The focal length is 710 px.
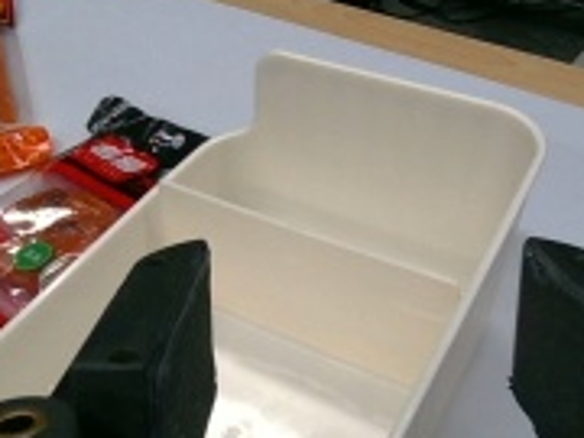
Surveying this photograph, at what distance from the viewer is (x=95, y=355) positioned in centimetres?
7.1

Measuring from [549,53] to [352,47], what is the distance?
1.432m

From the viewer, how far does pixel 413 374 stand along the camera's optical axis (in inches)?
10.37

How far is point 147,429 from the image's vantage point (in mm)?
69

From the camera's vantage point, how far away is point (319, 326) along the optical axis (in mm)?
275

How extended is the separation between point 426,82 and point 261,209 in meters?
0.164

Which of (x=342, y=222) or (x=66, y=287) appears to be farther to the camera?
(x=342, y=222)

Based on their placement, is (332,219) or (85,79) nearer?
(332,219)

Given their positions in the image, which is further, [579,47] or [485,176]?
[579,47]

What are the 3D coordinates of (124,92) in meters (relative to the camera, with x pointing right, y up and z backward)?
(-0.103, 0.078, -0.444)

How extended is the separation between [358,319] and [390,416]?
3.9 centimetres

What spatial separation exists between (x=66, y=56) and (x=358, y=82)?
275 mm

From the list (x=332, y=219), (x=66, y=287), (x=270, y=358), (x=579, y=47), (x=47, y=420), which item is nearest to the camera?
(x=47, y=420)

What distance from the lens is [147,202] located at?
28.4 centimetres

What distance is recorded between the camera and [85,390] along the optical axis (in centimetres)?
6.9

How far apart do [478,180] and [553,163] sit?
0.126 meters

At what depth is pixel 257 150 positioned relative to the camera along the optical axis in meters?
0.315

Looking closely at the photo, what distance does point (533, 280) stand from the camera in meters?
0.091

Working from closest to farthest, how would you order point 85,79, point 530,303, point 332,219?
point 530,303, point 332,219, point 85,79

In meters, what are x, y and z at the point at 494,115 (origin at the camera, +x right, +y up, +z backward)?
(0.073, 0.037, -0.253)

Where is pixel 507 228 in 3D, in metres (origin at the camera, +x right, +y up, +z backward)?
(0.065, -0.003, -0.211)

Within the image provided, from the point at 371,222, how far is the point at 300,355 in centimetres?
6.4

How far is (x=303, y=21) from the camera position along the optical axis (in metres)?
0.530
